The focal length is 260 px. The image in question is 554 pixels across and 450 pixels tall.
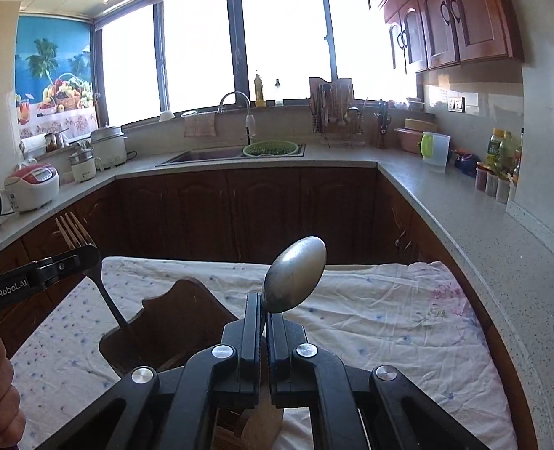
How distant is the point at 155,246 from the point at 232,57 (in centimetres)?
143.1

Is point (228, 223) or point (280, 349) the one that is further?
point (228, 223)

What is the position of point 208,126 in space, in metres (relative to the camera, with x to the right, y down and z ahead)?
(-0.455, -0.675, 1.631)

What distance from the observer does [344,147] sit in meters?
1.41

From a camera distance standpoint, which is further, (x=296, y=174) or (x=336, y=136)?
(x=336, y=136)

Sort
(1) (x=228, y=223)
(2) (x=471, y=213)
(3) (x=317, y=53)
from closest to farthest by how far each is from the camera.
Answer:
(2) (x=471, y=213)
(1) (x=228, y=223)
(3) (x=317, y=53)

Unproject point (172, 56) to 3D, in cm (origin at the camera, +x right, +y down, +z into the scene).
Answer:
(-79.7, -135.4, 162.1)

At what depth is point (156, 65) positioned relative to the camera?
5.368 ft

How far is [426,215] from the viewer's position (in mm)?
577

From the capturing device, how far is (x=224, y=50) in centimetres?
158.1

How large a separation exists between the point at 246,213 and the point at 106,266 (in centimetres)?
83.9

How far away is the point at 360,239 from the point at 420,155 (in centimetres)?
61.2

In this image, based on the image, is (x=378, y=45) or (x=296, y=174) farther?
(x=378, y=45)

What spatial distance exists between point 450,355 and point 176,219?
1.37m

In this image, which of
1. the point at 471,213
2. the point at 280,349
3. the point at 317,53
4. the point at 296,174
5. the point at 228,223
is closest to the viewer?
the point at 280,349

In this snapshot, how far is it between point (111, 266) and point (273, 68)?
1.67 meters

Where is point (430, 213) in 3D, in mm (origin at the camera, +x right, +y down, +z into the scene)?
(379, -30, 560)

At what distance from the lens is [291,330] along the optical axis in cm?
9.5

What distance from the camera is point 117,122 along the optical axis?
187.4 cm

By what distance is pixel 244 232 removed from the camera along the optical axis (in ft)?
4.40

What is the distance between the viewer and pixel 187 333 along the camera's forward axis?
0.19 m

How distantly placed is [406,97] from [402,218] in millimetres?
1183

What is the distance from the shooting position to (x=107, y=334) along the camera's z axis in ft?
0.57
